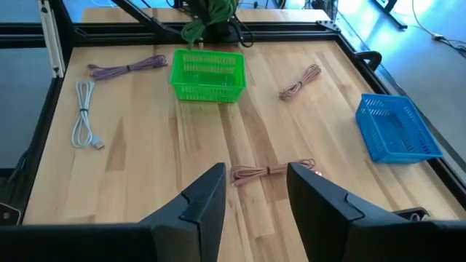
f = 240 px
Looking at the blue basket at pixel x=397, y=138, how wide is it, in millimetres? 128 mm
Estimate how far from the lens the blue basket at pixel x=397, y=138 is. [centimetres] 51 cm
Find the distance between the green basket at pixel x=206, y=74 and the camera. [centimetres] 56 cm
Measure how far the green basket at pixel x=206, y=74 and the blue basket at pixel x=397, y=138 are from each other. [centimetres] 45 cm
